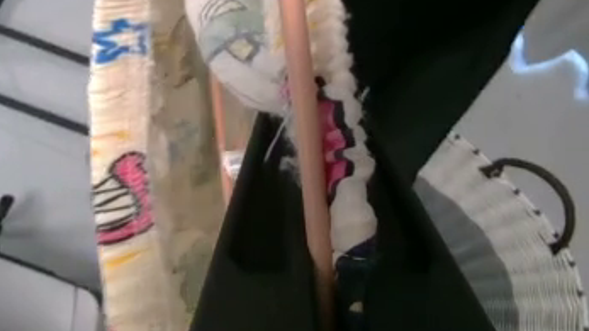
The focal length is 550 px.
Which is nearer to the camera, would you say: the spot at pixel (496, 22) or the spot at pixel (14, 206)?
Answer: spot at pixel (496, 22)
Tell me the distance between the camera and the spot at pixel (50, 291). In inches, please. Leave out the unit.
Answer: 30.4
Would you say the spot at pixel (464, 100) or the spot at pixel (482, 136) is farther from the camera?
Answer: spot at pixel (482, 136)
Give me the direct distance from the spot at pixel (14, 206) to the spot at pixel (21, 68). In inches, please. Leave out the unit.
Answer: 11.3
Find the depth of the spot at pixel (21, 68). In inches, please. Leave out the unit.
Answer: 43.1
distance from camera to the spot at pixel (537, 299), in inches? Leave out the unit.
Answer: 32.2
